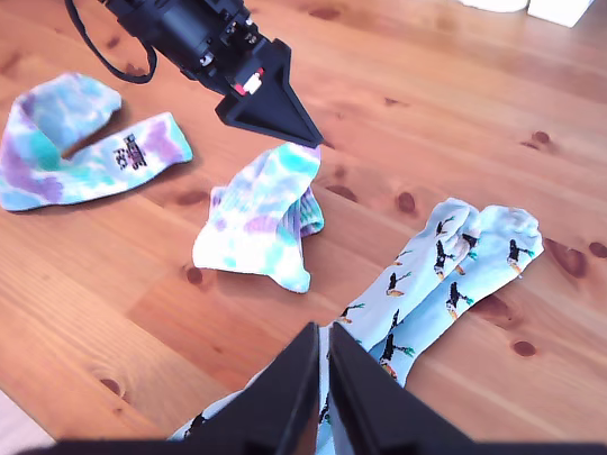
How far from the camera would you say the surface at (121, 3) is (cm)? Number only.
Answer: 29.5
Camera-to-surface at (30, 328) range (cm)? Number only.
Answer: 38.2
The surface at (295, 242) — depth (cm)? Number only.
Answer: 36.1
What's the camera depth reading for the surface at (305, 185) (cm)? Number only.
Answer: 38.4
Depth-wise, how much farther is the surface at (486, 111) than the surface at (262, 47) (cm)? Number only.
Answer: 20.4
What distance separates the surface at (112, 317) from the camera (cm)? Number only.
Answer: 38.2
